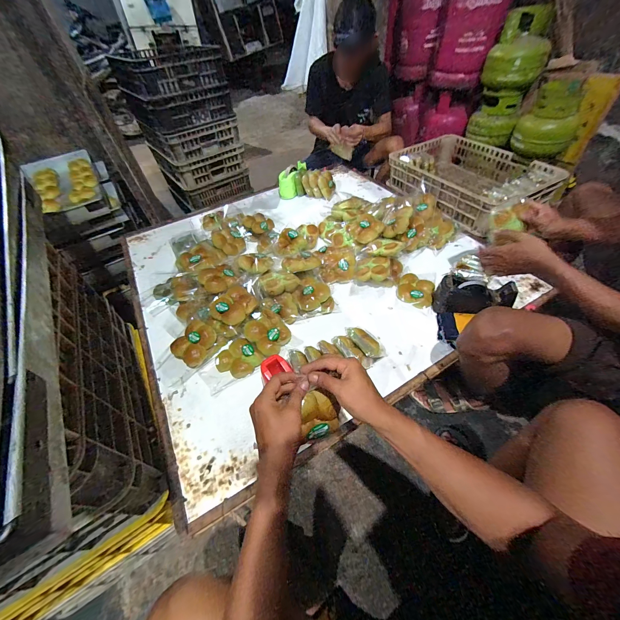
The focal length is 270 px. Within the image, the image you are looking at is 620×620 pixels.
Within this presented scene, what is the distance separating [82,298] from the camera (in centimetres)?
65.3

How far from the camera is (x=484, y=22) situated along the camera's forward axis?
121.7 centimetres

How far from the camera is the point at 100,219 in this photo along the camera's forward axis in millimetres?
1158

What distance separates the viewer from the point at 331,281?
914mm

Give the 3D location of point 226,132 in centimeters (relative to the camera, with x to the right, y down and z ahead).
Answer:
(-45.3, -95.8, 145.8)

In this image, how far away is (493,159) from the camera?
122.1cm

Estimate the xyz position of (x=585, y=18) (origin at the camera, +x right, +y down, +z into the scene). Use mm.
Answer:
(1147, -1214, 1125)

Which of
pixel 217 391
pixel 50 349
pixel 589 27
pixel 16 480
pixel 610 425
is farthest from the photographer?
pixel 589 27

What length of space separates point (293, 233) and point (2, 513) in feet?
3.06

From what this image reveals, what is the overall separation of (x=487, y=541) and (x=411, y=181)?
1282 mm

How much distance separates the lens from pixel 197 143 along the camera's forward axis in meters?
1.41

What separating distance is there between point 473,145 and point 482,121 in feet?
0.93

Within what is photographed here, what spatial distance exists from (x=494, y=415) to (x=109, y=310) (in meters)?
1.21

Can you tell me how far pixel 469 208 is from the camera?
1.03m

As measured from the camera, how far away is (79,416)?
427 millimetres

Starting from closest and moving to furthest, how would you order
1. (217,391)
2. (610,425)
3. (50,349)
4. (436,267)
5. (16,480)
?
(16,480) < (50,349) < (610,425) < (217,391) < (436,267)

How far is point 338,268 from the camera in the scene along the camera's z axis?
0.91 metres

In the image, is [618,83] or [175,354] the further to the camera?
[618,83]

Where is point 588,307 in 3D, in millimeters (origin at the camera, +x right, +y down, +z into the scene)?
(561, -5, 544)

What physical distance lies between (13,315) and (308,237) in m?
0.83

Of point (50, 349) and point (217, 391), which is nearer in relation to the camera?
point (50, 349)

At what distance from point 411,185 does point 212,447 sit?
125.7 centimetres

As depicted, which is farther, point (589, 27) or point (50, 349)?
point (589, 27)
